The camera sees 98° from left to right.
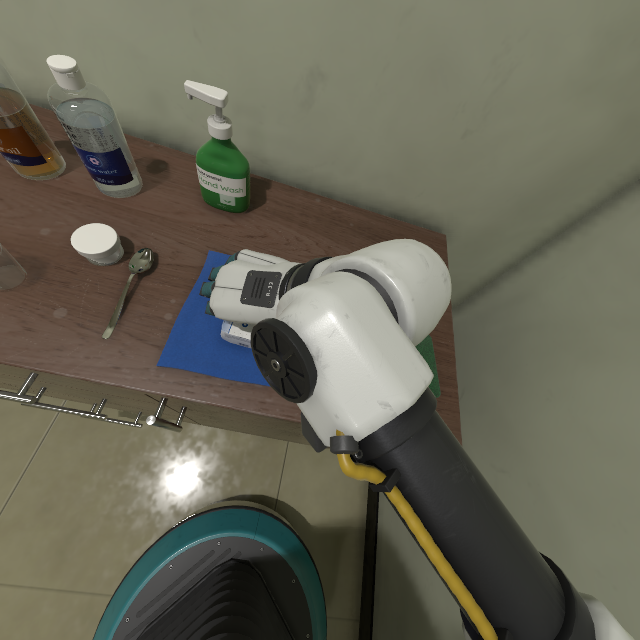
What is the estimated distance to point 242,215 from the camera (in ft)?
1.539

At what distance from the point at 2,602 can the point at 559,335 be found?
59.29 inches

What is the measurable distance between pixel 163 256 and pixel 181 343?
144mm

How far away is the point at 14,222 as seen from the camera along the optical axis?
373 mm

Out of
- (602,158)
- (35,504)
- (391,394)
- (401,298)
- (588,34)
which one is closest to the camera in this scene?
(391,394)

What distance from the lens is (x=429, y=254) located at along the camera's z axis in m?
0.173

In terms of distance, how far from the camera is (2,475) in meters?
0.843

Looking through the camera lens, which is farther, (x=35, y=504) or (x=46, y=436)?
(x=46, y=436)

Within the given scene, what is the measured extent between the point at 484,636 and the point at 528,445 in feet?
1.667

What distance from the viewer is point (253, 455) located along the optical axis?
1021 mm

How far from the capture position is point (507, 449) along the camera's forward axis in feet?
1.766

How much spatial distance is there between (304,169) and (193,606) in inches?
34.86

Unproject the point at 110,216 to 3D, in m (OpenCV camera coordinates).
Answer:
(-0.315, -0.155, 0.410)

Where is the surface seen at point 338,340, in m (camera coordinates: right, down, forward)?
(0.008, 0.009, 0.119)

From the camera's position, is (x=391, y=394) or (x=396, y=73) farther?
(x=396, y=73)

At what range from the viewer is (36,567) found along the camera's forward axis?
30.69 inches

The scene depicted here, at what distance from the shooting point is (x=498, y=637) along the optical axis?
11.3 cm

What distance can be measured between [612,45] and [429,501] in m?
0.525

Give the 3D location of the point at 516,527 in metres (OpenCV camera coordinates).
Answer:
(0.091, 0.096, 0.127)

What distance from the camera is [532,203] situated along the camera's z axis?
0.495m

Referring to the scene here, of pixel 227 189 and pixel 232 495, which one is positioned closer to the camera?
pixel 227 189

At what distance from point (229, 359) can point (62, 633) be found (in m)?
1.057

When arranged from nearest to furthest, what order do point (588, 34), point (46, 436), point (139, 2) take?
1. point (588, 34)
2. point (139, 2)
3. point (46, 436)
